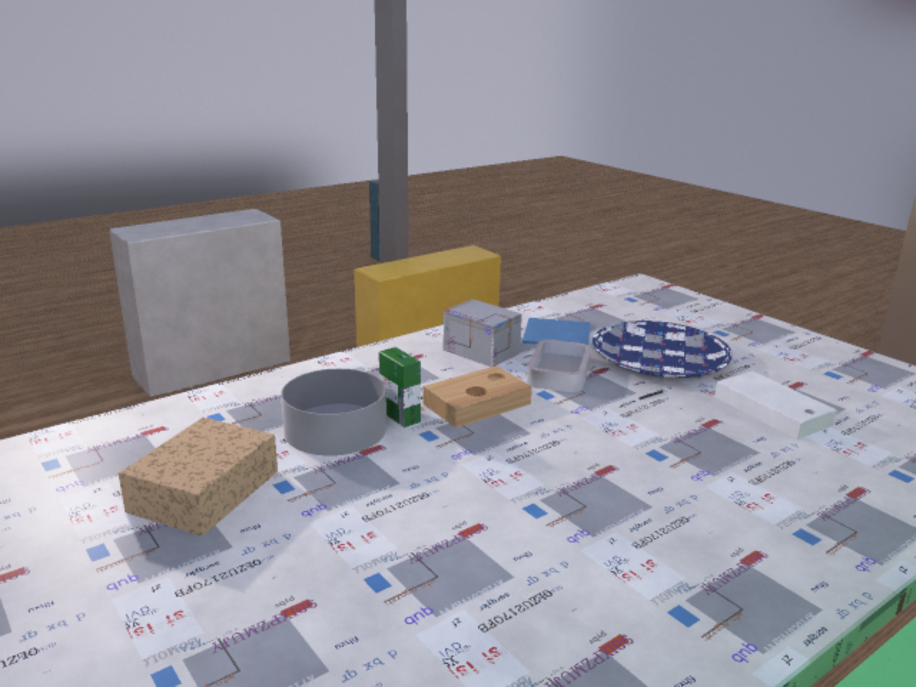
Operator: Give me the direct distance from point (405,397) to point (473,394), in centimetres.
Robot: 9.1 cm.
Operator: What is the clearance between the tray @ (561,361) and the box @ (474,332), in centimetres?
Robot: 2.5 cm.
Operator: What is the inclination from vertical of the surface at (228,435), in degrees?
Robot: 90 deg.
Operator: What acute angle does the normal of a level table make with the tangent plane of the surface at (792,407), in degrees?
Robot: 90 deg.
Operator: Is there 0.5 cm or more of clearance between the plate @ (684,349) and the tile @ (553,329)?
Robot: Yes.
